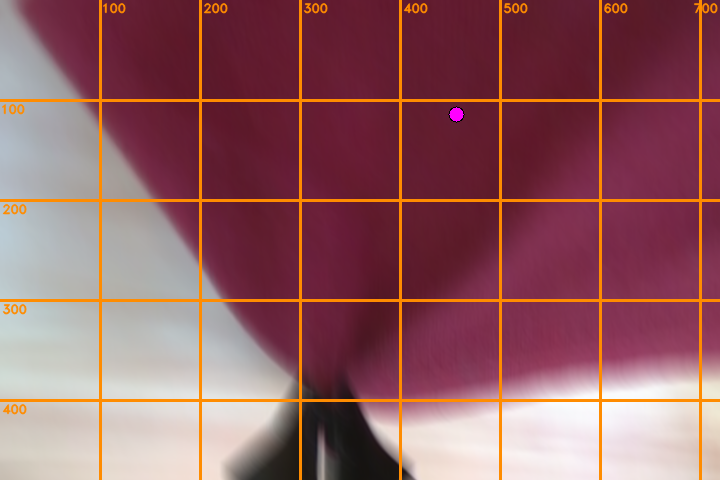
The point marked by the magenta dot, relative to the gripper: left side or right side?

right

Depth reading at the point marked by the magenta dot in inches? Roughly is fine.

4

